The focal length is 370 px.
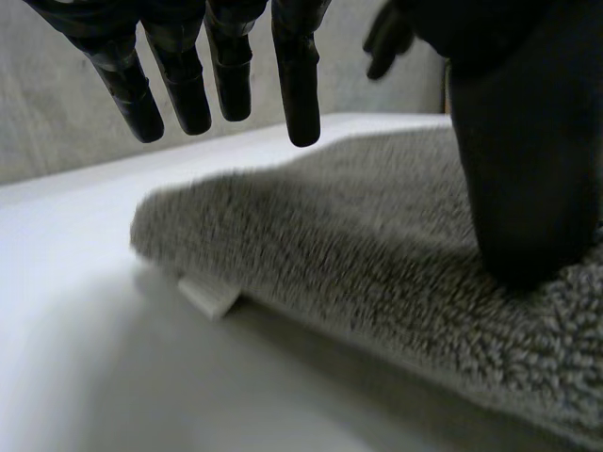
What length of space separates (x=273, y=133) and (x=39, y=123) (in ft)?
1.316

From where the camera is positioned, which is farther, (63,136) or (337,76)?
(337,76)

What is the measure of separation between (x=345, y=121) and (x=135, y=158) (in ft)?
1.458

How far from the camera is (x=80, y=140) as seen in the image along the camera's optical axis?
0.576 metres

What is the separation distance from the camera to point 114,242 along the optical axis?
349 millimetres

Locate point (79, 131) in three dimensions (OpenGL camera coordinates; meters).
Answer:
(-0.348, 0.153, -0.573)

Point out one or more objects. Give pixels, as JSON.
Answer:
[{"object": "white label", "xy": [208, 297]}]

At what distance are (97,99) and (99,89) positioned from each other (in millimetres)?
15

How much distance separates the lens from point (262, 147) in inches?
26.36

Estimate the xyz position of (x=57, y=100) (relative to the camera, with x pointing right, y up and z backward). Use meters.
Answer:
(-0.364, 0.192, -0.545)

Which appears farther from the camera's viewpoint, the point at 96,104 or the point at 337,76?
the point at 337,76

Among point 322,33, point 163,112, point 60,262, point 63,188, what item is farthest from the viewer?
point 322,33

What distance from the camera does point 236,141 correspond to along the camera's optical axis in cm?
71.1

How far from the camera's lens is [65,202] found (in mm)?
448

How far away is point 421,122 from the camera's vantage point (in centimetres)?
72.5

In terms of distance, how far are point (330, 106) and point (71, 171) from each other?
1.987 feet

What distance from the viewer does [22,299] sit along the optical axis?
0.271 m

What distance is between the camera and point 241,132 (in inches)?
30.43
